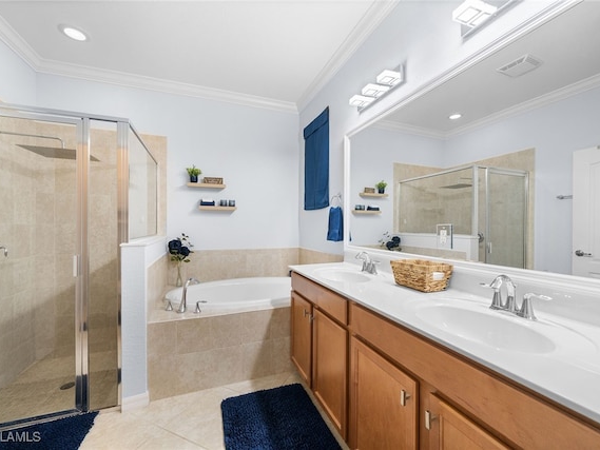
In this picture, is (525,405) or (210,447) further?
(210,447)

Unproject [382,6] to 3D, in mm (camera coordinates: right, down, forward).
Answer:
(529, -1400, 1776)

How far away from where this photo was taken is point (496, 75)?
118 centimetres

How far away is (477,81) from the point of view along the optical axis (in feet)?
4.14

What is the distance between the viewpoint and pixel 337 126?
2.42 meters

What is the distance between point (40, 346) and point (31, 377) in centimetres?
23

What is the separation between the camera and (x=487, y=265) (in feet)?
3.98

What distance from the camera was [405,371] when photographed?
3.12 ft

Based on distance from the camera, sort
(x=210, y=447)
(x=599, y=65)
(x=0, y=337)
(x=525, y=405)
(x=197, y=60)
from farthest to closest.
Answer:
1. (x=197, y=60)
2. (x=0, y=337)
3. (x=210, y=447)
4. (x=599, y=65)
5. (x=525, y=405)

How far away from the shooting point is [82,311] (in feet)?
5.88

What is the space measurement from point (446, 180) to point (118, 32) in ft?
8.34

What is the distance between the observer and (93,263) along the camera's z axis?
7.04ft

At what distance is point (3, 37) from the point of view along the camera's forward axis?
2.10m

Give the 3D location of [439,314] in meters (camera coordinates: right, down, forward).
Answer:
(0.57, 0.36, 1.12)

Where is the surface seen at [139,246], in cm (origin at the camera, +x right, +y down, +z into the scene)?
(-102, 13, 180)

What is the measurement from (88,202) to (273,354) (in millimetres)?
1657

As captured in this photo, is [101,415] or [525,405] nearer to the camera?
[525,405]

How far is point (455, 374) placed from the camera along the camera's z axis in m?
0.75

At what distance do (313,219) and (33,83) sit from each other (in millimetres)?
2793

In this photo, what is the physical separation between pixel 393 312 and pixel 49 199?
2359mm

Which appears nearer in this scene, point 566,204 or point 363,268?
point 566,204

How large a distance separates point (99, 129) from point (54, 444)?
2291 mm

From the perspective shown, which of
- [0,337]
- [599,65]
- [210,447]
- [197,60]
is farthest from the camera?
[197,60]
